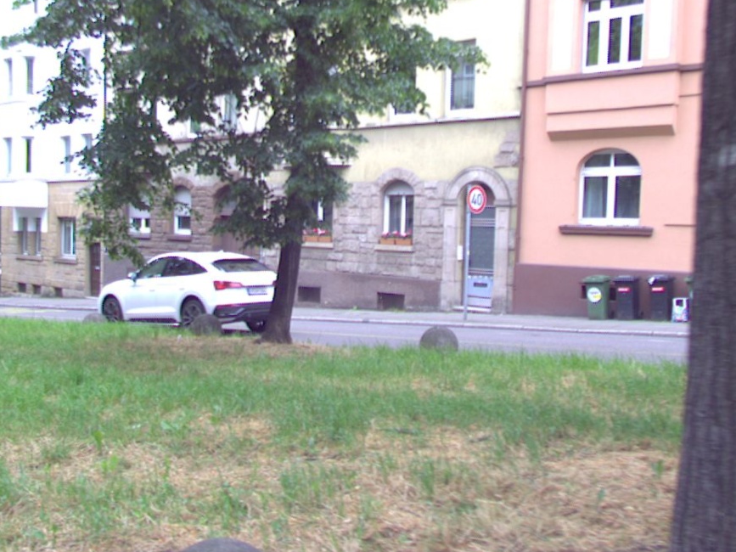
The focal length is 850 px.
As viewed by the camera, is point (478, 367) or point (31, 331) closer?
point (478, 367)

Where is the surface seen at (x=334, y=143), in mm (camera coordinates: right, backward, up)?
(-364, -9214, 1408)

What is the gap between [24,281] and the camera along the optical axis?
3573 cm

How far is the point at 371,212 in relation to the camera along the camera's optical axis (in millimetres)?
23071

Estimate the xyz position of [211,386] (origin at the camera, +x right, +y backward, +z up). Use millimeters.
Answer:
(-1317, -7081, -906)

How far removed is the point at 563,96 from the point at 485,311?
520cm

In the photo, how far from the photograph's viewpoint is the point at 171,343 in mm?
11007

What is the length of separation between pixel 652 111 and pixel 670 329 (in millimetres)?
4851

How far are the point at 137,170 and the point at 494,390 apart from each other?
6.50 meters

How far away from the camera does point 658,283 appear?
1736cm

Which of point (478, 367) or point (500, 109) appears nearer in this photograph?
point (478, 367)

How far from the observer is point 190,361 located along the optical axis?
9030 millimetres

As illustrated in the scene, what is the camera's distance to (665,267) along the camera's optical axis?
58.7 ft

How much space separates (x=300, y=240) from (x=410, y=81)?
2.43 m

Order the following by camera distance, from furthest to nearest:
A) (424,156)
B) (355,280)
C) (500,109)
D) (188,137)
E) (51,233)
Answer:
1. (51,233)
2. (355,280)
3. (424,156)
4. (500,109)
5. (188,137)

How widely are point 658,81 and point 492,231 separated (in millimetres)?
5256

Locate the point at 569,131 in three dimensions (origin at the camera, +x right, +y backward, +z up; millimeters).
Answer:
(4474, -18998, 3127)

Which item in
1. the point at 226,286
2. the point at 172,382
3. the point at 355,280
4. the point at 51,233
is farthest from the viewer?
the point at 51,233

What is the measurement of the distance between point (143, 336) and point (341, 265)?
11687mm

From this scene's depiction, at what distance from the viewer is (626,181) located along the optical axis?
1908 cm

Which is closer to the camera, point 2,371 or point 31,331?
point 2,371

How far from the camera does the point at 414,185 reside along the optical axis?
2206cm

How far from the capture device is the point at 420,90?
1032 centimetres
